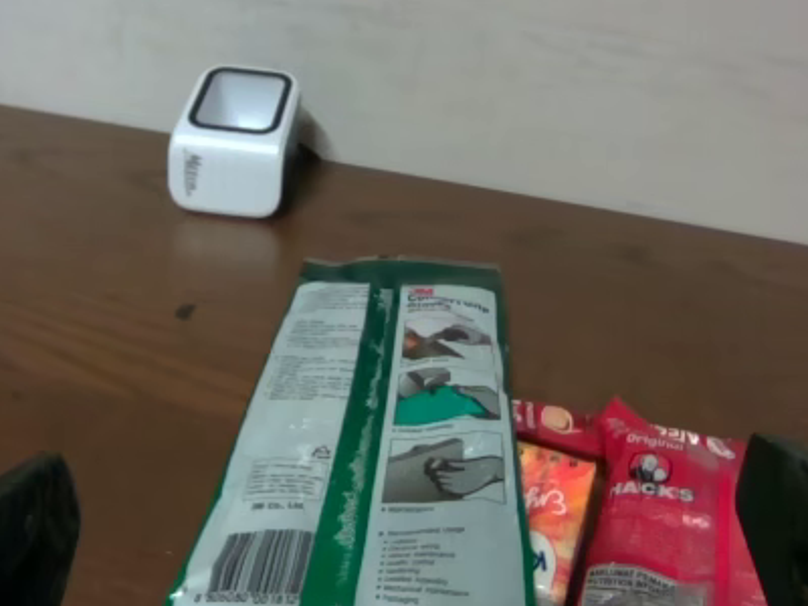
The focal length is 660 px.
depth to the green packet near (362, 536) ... 25.5 centimetres
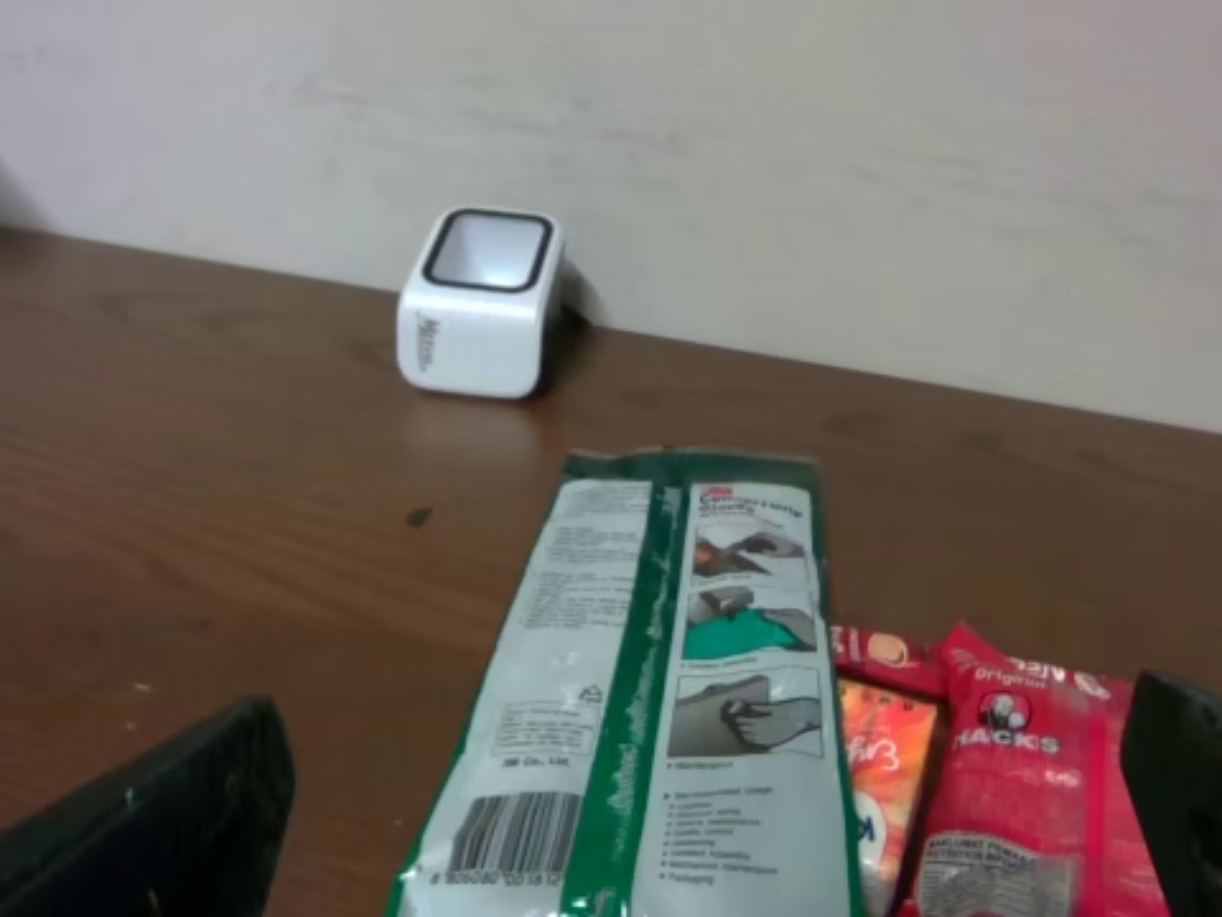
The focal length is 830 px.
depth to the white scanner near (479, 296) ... 49.8 centimetres
